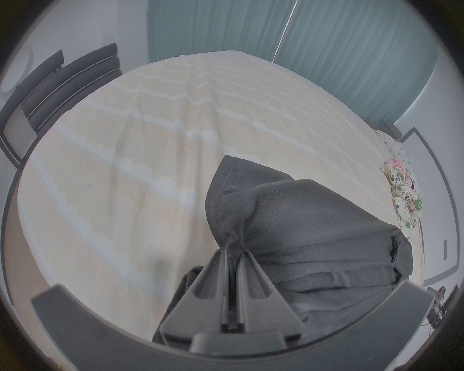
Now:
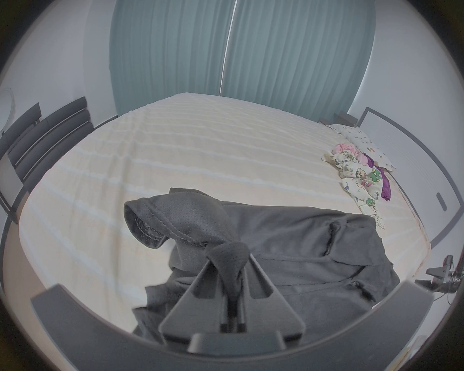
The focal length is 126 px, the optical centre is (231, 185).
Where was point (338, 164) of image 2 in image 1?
[393, 180]
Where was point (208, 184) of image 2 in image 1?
[326, 173]
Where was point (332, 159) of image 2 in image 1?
[390, 173]
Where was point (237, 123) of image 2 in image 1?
[314, 102]
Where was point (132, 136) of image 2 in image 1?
[201, 80]
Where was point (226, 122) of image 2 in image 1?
[303, 96]
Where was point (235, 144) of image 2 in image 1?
[326, 128]
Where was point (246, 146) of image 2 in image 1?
[335, 135]
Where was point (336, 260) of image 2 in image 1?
[393, 269]
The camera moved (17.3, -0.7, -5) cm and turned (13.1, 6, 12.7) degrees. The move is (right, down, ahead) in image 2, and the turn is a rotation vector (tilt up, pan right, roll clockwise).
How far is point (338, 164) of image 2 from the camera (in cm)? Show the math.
Same point in image 1: (393, 180)
Lens distortion: too large to triangulate
Depth ≈ 38.2 cm
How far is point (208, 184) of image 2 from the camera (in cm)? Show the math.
Same point in image 1: (326, 173)
Lens distortion: too large to triangulate
Depth ≈ 23.8 cm
